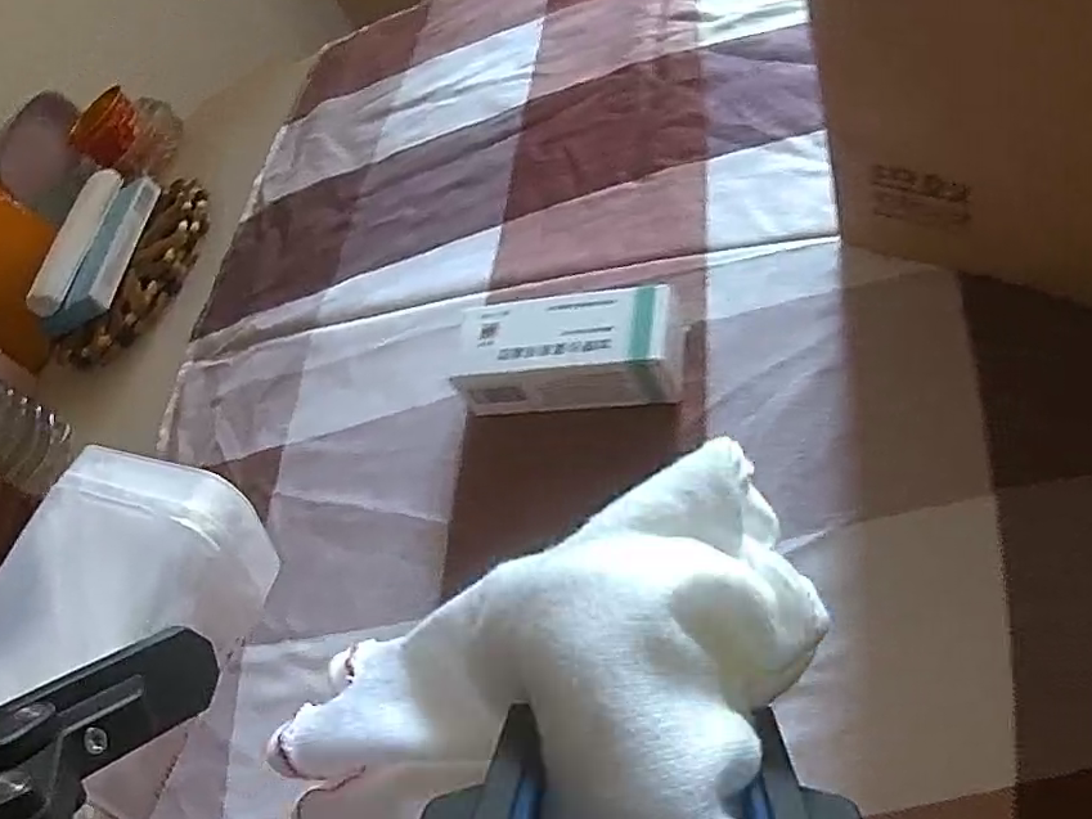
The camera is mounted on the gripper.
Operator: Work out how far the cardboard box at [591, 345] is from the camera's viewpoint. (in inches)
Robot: 11.8 in
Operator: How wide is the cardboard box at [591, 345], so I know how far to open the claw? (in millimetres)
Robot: 46 mm
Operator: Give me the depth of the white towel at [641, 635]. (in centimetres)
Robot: 9.7 cm
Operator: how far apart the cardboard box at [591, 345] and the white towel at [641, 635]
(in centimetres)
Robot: 21.8 cm
